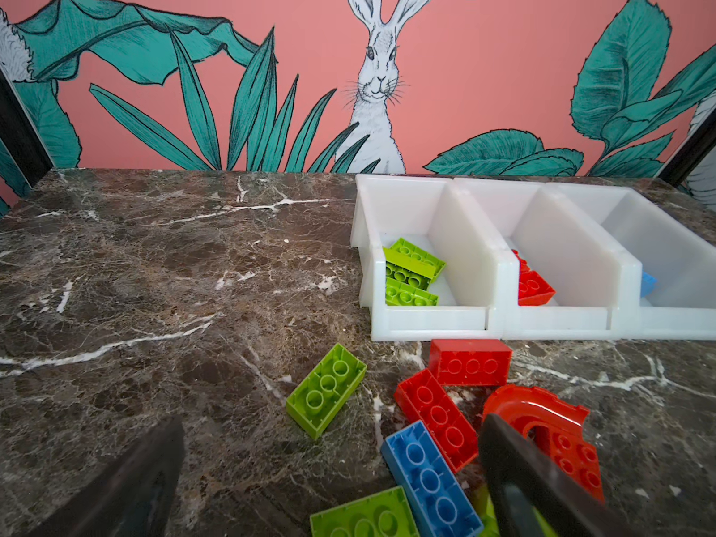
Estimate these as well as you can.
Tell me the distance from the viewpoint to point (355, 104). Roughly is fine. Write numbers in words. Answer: Nineteen inches
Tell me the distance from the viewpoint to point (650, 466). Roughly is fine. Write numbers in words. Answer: Ten inches
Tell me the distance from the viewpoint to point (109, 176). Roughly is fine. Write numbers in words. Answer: Sixteen inches
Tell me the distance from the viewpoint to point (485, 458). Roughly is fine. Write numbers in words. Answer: Four inches
